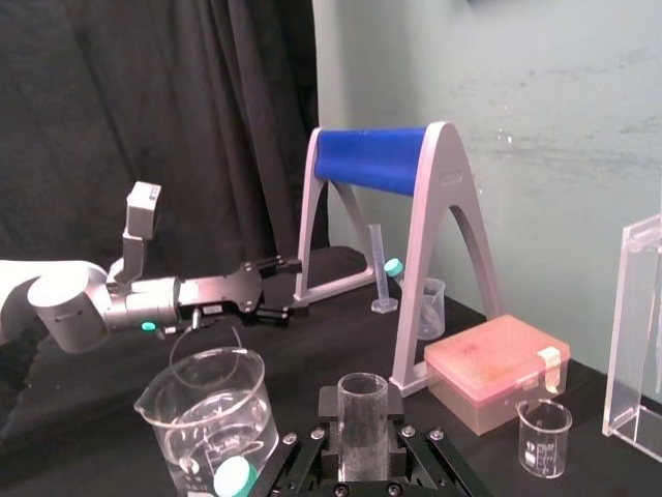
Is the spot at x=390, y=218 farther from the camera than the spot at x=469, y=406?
yes

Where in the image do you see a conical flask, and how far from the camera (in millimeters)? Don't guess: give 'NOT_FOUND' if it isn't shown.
NOT_FOUND

